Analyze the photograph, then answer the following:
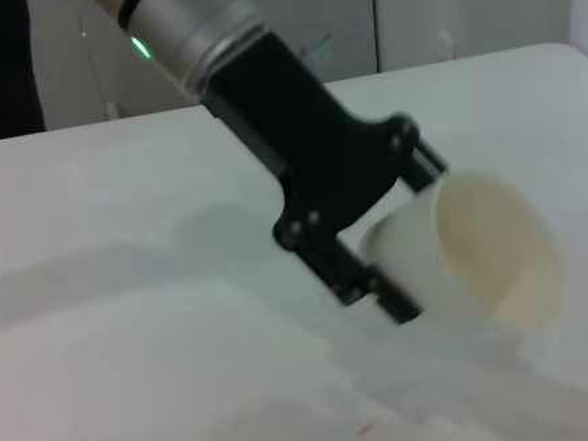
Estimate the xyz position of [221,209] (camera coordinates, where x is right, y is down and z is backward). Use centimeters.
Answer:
(-5.8, -0.9, -65.4)

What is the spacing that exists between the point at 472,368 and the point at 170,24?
0.27 meters

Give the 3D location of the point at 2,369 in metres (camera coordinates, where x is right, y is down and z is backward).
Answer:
(-0.182, 0.094, -0.525)

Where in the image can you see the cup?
(479, 261)

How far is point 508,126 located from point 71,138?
1.333 feet

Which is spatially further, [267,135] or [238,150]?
[238,150]

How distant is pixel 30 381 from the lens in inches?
20.18

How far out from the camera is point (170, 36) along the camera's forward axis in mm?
367

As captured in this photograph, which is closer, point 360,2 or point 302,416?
point 302,416

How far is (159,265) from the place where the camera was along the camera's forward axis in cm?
59.9

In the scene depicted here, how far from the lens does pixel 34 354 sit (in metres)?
0.53

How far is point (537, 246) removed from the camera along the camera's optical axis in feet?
1.26

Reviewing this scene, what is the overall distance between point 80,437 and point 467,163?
1.247 feet

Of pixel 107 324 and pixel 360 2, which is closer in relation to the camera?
pixel 107 324

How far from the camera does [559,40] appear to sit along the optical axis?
3.016 feet

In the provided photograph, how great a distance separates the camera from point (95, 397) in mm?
494

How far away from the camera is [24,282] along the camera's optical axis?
0.60 metres

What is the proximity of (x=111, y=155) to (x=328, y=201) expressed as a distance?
41.7 centimetres
